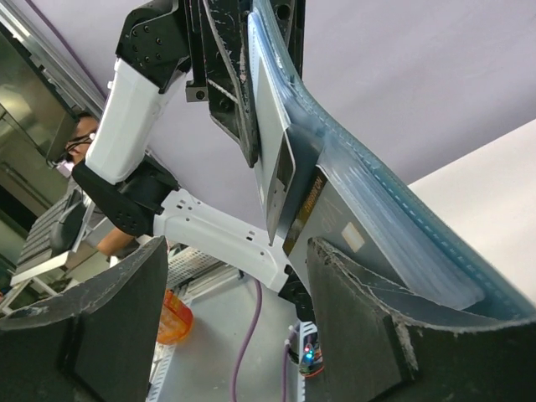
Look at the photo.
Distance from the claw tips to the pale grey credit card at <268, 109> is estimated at 5.7 cm.
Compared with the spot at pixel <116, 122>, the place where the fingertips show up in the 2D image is lower.
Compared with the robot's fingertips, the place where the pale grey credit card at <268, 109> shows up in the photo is higher.
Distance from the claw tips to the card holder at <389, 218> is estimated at 6.4 cm.
